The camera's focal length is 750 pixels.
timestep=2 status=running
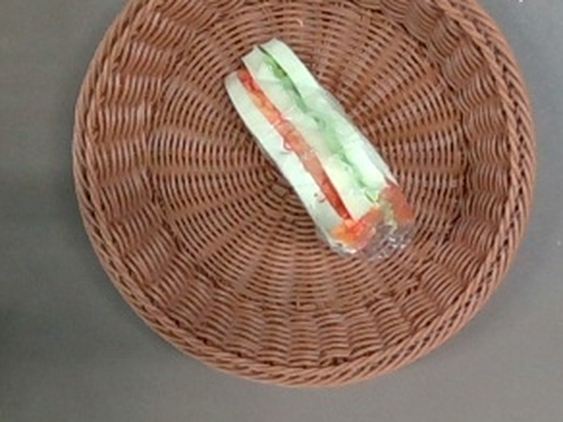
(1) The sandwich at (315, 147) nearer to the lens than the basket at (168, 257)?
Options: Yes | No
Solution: Yes
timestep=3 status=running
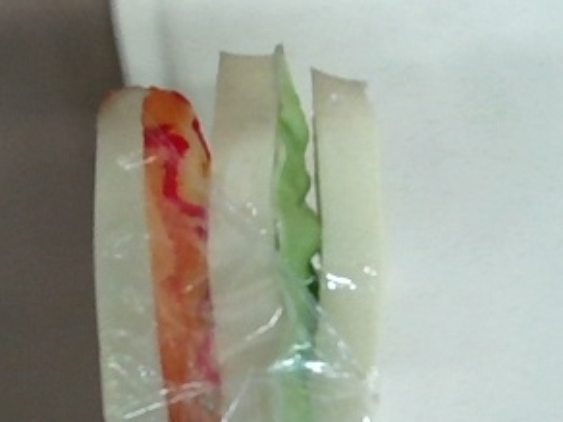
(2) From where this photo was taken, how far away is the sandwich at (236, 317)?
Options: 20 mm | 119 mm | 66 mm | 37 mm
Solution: 119 mm
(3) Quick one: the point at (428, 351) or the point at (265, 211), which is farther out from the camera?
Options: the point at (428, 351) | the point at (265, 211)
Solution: the point at (428, 351)
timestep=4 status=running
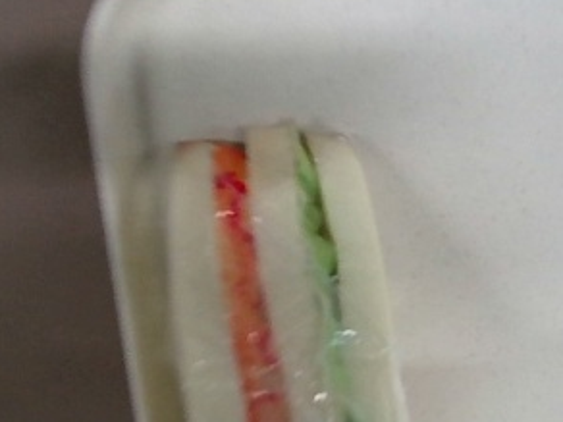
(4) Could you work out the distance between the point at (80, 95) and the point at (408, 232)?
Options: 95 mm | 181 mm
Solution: 95 mm
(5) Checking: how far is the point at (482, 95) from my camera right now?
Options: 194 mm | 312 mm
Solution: 194 mm
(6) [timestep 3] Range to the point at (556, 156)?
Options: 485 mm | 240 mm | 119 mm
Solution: 240 mm
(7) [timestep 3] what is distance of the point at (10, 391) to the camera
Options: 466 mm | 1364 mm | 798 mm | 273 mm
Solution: 273 mm
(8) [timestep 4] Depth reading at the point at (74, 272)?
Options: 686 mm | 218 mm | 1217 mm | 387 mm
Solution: 218 mm
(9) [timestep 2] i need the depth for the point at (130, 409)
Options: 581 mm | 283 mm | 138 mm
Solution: 581 mm
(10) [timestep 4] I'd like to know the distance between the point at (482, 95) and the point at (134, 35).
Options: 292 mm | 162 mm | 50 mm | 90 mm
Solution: 90 mm
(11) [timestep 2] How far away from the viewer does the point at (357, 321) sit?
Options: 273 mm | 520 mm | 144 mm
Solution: 520 mm
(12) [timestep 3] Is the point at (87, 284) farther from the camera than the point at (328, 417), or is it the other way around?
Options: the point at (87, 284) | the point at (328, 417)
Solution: the point at (87, 284)
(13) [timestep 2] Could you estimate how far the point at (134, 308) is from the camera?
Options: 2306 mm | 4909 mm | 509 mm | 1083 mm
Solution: 509 mm
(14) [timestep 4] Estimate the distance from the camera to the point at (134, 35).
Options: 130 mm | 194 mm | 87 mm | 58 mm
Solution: 194 mm
